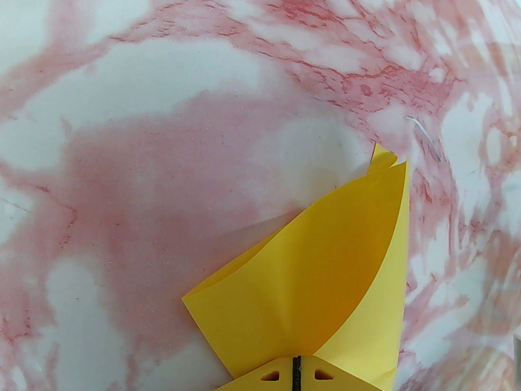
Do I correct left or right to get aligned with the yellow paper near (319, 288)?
right
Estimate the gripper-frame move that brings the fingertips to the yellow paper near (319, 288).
right: 12 mm, up: 24 mm and forward: 6 mm
